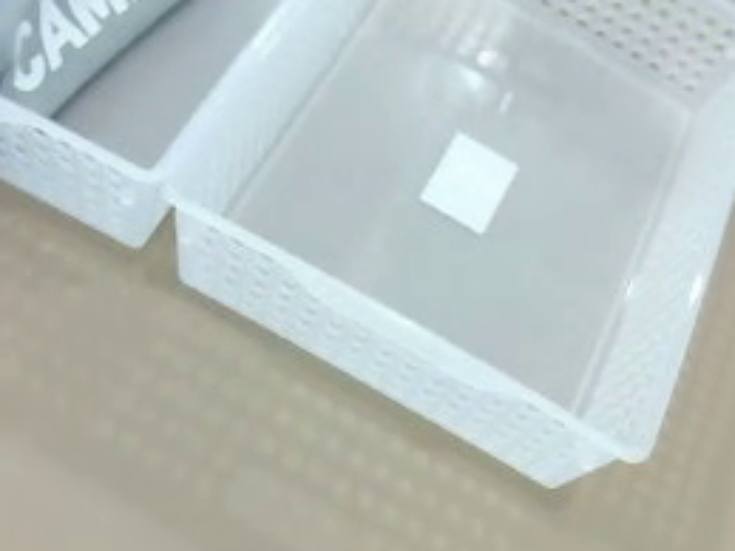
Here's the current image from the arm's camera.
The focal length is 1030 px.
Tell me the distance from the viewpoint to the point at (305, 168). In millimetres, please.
496 millimetres
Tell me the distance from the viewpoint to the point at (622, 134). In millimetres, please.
564 millimetres
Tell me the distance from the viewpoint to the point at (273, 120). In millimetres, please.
485 millimetres
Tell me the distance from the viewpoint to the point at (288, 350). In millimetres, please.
449 millimetres
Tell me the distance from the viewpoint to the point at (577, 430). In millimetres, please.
386 millimetres
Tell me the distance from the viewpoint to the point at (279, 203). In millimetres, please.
484 millimetres
